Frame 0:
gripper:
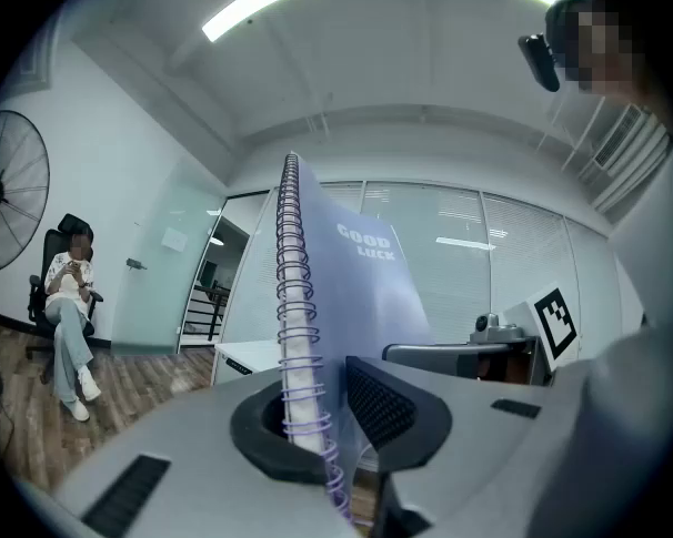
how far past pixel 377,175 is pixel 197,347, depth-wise by 0.49 m
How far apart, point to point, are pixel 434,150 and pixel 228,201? Straight line: 2.75 m.
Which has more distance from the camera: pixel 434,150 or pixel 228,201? Pixel 228,201 is deeper.
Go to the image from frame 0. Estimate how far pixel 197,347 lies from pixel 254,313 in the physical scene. The distance is about 1.73 m.
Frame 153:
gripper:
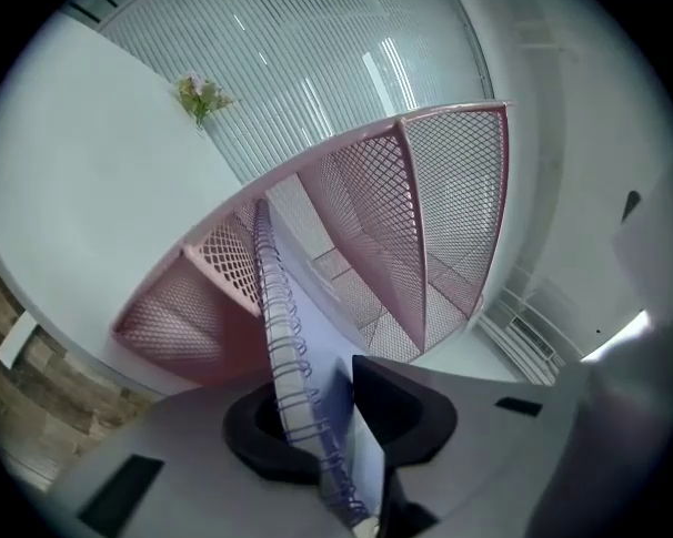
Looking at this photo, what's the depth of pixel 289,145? Close to 0.49 m.
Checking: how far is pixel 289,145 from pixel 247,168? About 0.16 m apart.
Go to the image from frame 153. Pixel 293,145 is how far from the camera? 0.49 m, roughly.
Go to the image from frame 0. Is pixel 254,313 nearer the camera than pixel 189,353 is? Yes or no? Yes
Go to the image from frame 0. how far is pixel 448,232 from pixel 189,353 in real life About 3.29 m.
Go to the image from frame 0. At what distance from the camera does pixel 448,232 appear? It's 1.14 m away.
